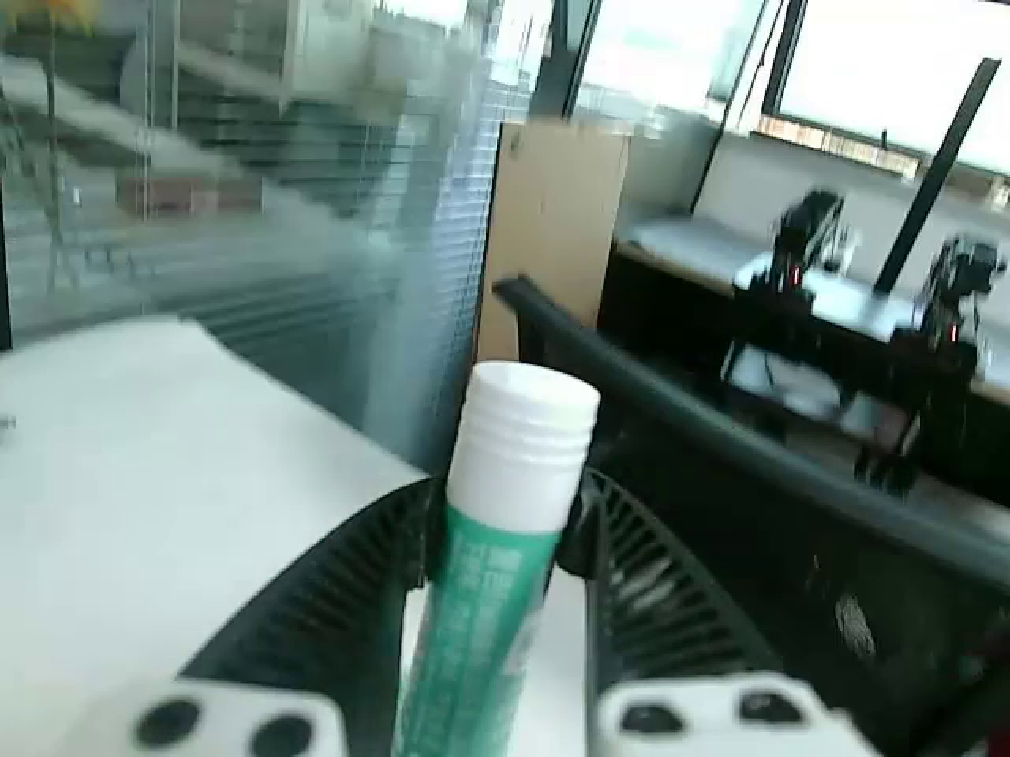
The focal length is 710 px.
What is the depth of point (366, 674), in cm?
8.5
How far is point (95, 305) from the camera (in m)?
0.741
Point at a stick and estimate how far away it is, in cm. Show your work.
Pixel: (505, 538)
Edge pixels: (439, 555), (547, 578)
Size in pixels = sqrt((547 - 439)^2 + (578 - 555)^2) = 110 px
True size: about 2.0 cm
Distance = focal length * true size / size in pixels = 710 * 2.0 / 110 = 12.9 cm
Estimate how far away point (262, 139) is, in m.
0.825
